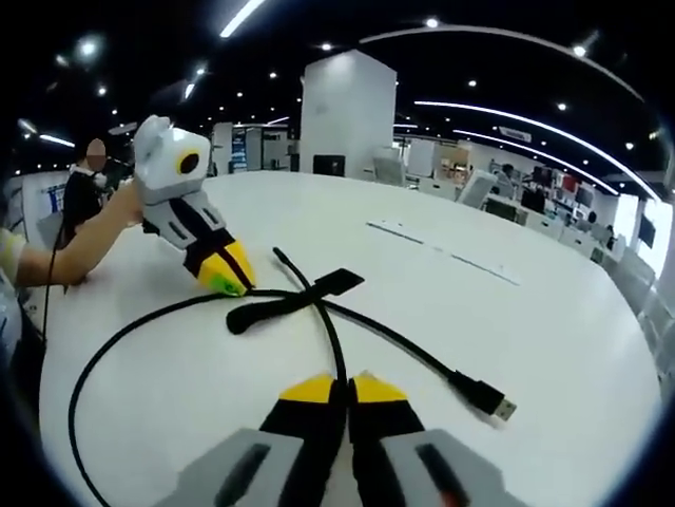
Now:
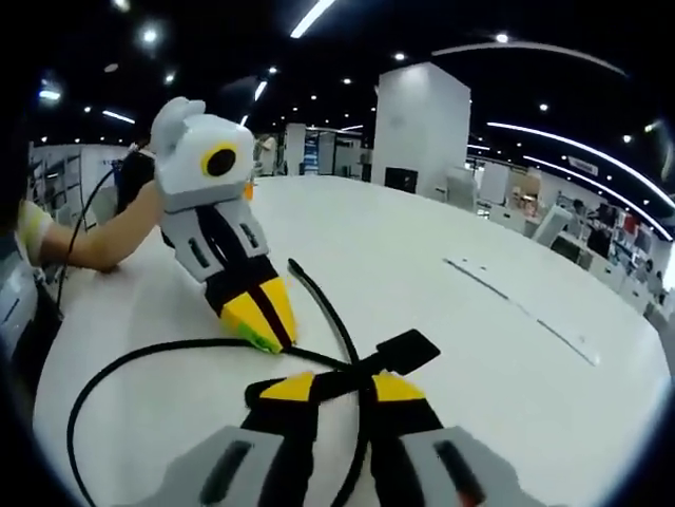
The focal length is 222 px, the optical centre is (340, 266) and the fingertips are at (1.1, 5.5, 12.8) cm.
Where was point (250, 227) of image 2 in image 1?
[210, 210]
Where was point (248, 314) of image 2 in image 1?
[219, 266]
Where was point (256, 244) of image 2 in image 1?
[217, 221]
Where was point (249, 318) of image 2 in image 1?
[221, 269]
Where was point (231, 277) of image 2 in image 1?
[203, 244]
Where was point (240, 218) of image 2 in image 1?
[202, 204]
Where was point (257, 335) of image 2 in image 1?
[228, 281]
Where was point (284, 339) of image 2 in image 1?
[247, 284]
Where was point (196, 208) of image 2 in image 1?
[169, 200]
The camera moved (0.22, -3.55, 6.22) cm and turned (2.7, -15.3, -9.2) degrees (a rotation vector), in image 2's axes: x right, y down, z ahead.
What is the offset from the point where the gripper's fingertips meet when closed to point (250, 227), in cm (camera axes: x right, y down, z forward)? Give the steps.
Same point in image 1: (210, 210)
Lens distortion: too large to triangulate
Estimated depth ≈ 16.9 cm
Right of the camera ≈ -7.4 cm
Down from the camera ≈ -3.2 cm
From the fingertips = (right, down, depth) - fingertips = (-7.4, -3.2, 16.9) - (1.1, 5.5, 12.8) = (-8.5, -8.7, 4.1) cm
Between the fingers? no
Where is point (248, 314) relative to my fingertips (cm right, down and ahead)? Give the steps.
Same point in image 1: (219, 266)
Lens distortion: too large to triangulate
Estimated depth ≈ 13.4 cm
Right of the camera ≈ -6.0 cm
Down from the camera ≈ 3.1 cm
From the fingertips = (right, down, depth) - fingertips = (-6.0, 3.1, 13.4) - (1.1, 5.5, 12.8) = (-7.1, -2.4, 0.6) cm
Between the fingers? no
